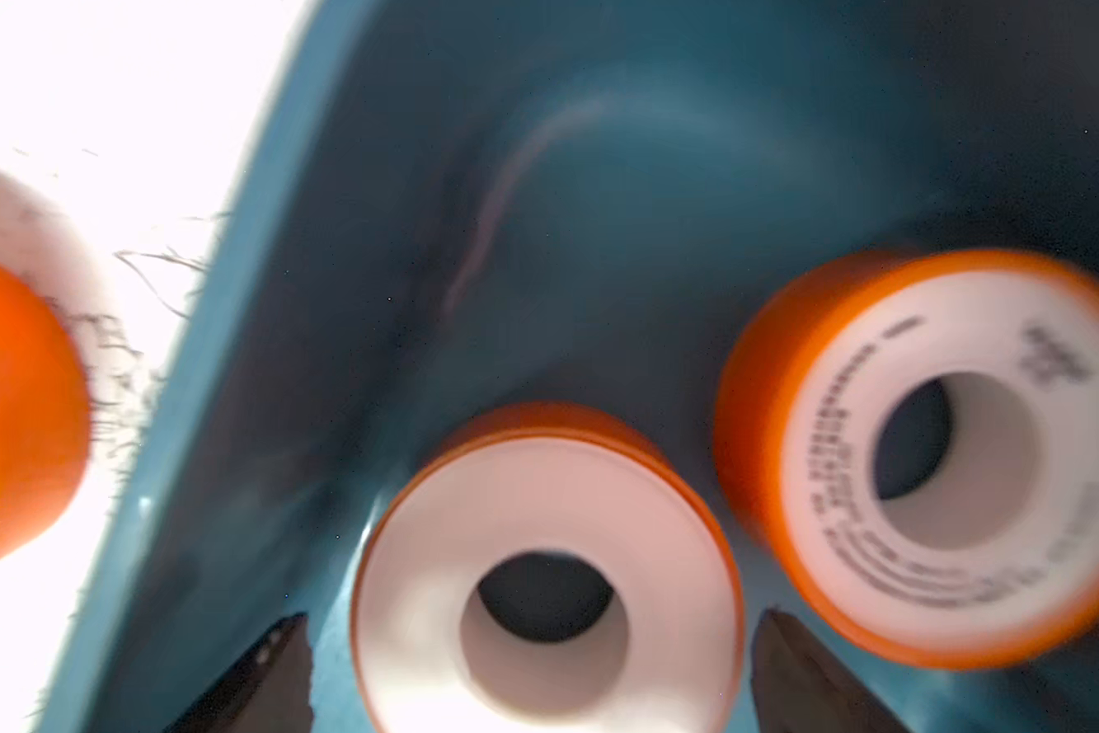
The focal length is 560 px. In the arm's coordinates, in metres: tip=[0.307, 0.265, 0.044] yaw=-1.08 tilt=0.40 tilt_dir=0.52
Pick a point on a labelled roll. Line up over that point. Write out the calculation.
Labelled roll: pixel (961, 575)
Spot straight below the gripper: (538, 567)
Offset right in the image ≈ 0.076 m
Offset up in the image ≈ 0.010 m
Image right, in the arm's axes = (cos(yaw), sin(yaw)) = (cos(-1.08), sin(-1.08)) = (0.471, -0.882)
Image up, in the arm's axes = (-sin(yaw), cos(yaw)) = (0.882, 0.471)
Move = offset right × image right + offset up × image up = 0.076 × (0.471, -0.882) + 0.010 × (0.882, 0.471) = (0.045, -0.062) m
Target = tip + move = (0.307, 0.265) + (0.045, -0.062) = (0.352, 0.203) m
Distance to move = √(0.045² + (-0.062)²) = 0.077 m
Lined up to begin with (within 0.02 m)? 0.077 ≥ 0.02, so no
